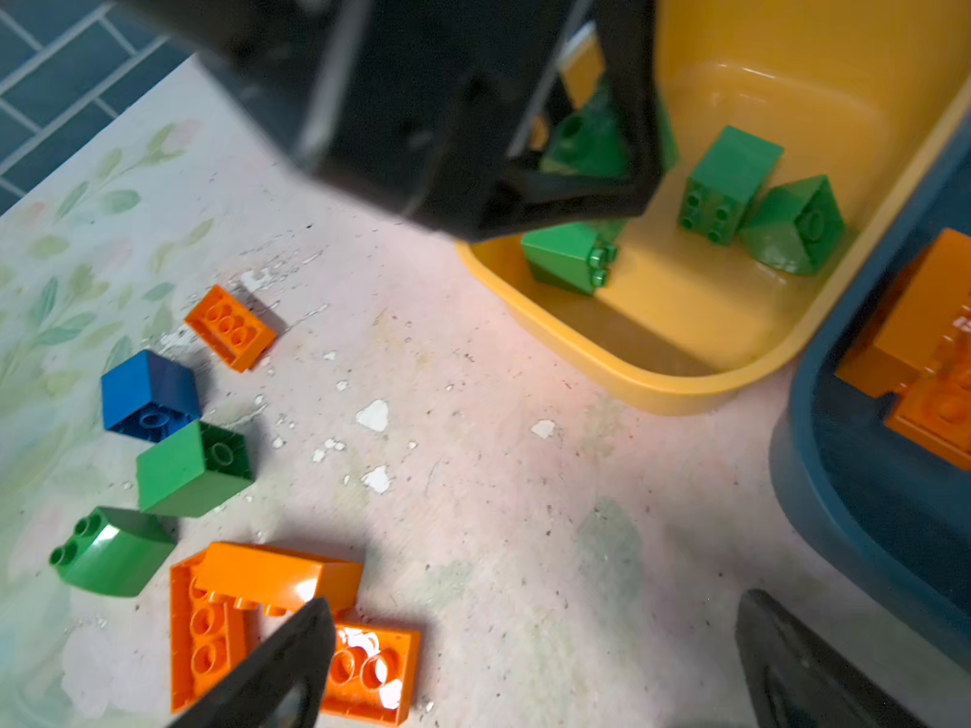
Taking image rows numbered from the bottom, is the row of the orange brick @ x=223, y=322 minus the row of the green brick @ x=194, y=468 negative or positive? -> Positive.
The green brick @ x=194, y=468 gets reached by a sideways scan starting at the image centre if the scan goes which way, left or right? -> Left.
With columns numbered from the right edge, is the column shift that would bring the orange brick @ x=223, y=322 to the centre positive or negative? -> Negative.
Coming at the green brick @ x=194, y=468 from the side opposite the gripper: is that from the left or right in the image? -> Left.
